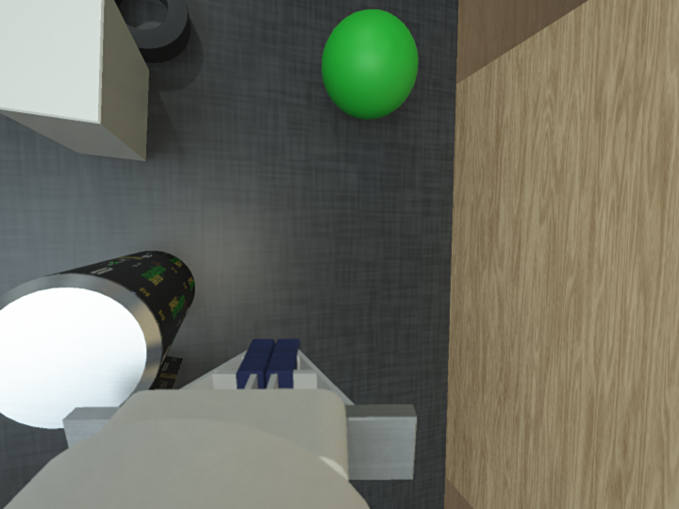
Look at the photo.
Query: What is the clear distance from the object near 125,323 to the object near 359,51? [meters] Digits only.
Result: 0.152
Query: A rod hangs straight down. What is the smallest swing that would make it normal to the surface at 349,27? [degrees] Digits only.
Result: 51
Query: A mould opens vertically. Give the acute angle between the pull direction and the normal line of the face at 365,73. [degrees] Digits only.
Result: 38
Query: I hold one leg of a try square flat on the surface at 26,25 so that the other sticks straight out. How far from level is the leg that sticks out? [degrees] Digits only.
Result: 90
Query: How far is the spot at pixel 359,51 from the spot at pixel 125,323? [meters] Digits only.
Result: 0.192
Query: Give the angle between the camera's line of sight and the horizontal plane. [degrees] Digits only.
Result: 71
